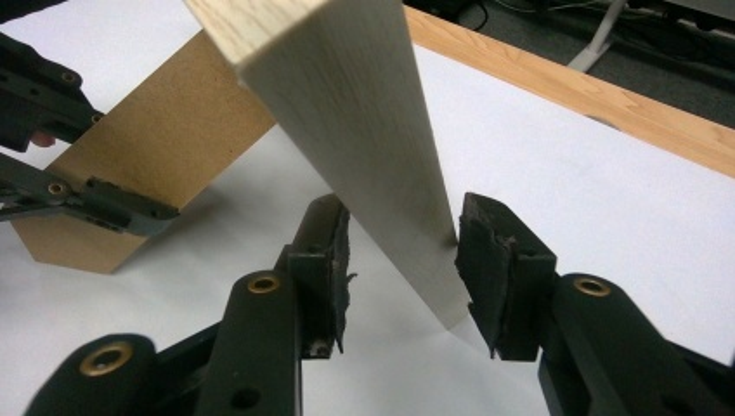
**depth of pixel <467, 30>
A: 26.5 in B: 17.2 in C: 11.2 in**
B

**Quick check: how far is pixel <363, 299> from pixel <467, 30>?
A: 6.8 in B: 14.2 in**
B

**Does pixel <363, 299> lie beyond 20 in of the camera?
A: Yes B: No**
B

**Report the depth difference of pixel <569, 208> with respect to pixel <118, 243>.
A: 1.1 in B: 2.1 in C: 3.9 in D: 0.6 in**
B

**Tell me the distance from the viewpoint to pixel <32, 373>.
A: 5.3 in B: 7.6 in**
B

**What depth does the camera see pixel <264, 143> at?
A: 11.7 in B: 4.7 in C: 7.4 in**
A

